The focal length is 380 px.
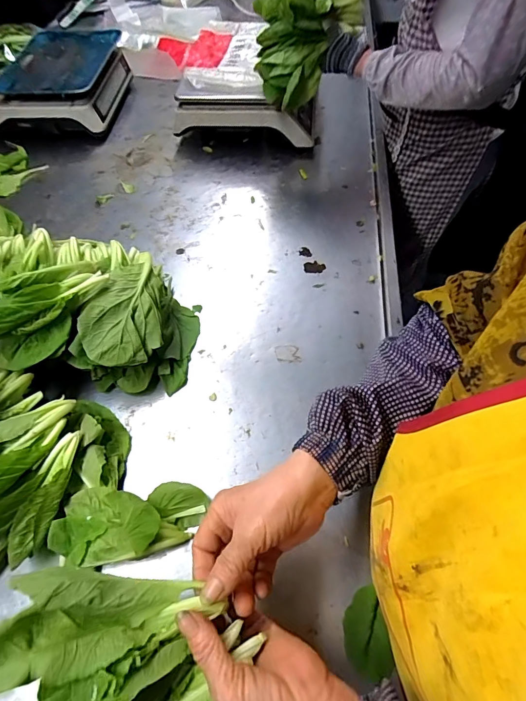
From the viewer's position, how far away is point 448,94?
620 millimetres

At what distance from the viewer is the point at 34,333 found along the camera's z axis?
17.59 inches

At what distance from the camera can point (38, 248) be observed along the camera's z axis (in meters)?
0.501

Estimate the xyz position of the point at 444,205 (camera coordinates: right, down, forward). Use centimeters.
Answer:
(40.4, -32.4, 85.4)

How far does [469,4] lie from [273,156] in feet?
1.296

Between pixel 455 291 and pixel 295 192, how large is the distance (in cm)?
52.4

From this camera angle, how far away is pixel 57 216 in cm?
74.2

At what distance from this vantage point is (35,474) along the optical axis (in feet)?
1.339

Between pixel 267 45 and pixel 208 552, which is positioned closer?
pixel 208 552

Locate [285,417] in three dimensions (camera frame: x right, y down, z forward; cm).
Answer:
(2.9, 9.0, 50.7)

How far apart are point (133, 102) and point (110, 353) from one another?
852 millimetres

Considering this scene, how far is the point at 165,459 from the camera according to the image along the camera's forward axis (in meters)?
0.474

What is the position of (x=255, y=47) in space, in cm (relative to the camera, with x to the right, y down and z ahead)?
(-1.9, -69.4, 85.7)

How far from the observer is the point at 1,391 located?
424 millimetres

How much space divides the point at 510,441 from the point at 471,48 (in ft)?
2.106

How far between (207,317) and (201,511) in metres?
0.288

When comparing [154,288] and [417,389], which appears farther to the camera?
[154,288]

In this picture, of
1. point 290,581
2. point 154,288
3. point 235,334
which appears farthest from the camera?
point 235,334

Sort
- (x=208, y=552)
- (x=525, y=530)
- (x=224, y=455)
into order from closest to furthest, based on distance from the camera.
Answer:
(x=525, y=530) → (x=208, y=552) → (x=224, y=455)

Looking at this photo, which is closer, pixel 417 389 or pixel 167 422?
pixel 417 389

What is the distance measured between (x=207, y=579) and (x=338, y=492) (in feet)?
0.417

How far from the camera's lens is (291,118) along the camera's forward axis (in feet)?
2.573

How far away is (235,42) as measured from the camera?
2.905 ft
